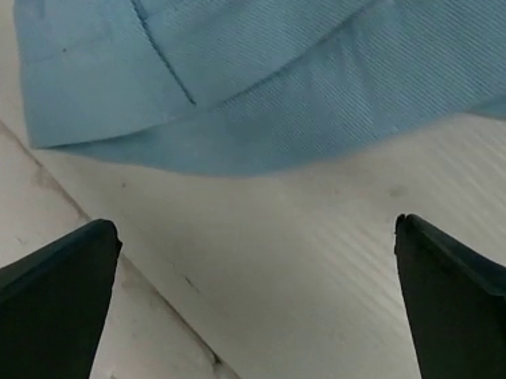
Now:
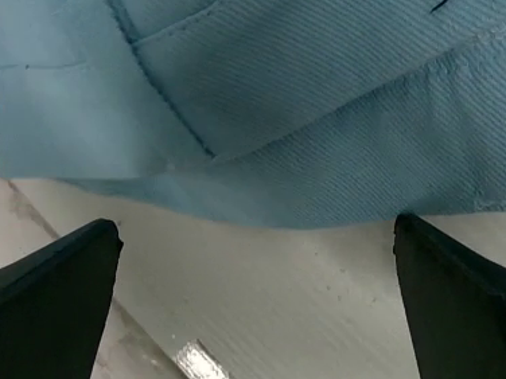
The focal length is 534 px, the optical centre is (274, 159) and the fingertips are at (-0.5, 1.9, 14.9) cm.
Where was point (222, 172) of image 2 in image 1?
[202, 121]
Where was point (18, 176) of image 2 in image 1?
[47, 147]
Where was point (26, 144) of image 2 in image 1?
[59, 116]
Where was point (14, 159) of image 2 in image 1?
[46, 129]
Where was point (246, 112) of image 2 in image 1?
[219, 71]
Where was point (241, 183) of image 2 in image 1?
[216, 133]
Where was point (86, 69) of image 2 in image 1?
[110, 41]
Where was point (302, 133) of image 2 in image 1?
[257, 87]
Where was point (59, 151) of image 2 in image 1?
[86, 117]
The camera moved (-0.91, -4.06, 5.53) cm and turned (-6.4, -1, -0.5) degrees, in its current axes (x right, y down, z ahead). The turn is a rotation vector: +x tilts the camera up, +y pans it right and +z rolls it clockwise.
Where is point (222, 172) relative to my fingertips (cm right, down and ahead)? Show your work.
In image 1: (202, 121)
Lens distortion: small
Without the rotation = (202, 121) rotated by (6.4, 1, 0.5) degrees = (211, 60)
Disparity in y = 60 - 172 = -112 px
Pixels from centre = 60 - 159 = -99 px
Depth = (focal length * move down - pixels from centre * move ahead) / disparity = (534 * (-4.06) - (-99) * 5.53) / (-112) = (-2168.04 - (-547.47)) / (-112) = -1620.57 / (-112) = 14.5 cm
Right of the camera = (x - centre x) * depth / focal length = (222 - 274) * 14.5 / 534 = -1.4 cm
Down from the camera = (y - centre y) * depth / focal length = (172 - 159) * 14.5 / 534 = 0.4 cm
From the fingertips = (right, down, depth) - fingertips = (-1.4, 0.4, 14.5) - (-0.5, 1.9, 14.9) = (-0.9, -1.5, -0.4) cm
Between the fingers? maybe
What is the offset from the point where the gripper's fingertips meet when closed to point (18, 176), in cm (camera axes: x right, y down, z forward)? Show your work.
In image 1: (47, 147)
Lens distortion: small
Without the rotation = (47, 147) rotated by (6.4, 1, 0.5) degrees = (56, 85)
Disparity in y = 85 - 176 = -91 px
Pixels from centre = 85 - 159 = -74 px
Depth = (focal length * move down - pixels from centre * move ahead) / disparity = (534 * (-4.06) - (-74) * 5.53) / (-91) = (-2168.04 - (-409.22)) / (-91) = -1758.82 / (-91) = 19.3 cm
Right of the camera = (x - centre x) * depth / focal length = (18 - 274) * 19.3 / 534 = -9.3 cm
Down from the camera = (y - centre y) * depth / focal length = (176 - 159) * 19.3 / 534 = 0.6 cm
From the fingertips = (right, down, depth) - fingertips = (-9.3, 0.6, 19.3) - (-0.5, 1.9, 14.9) = (-8.8, -1.3, 4.4) cm
Between the fingers? no
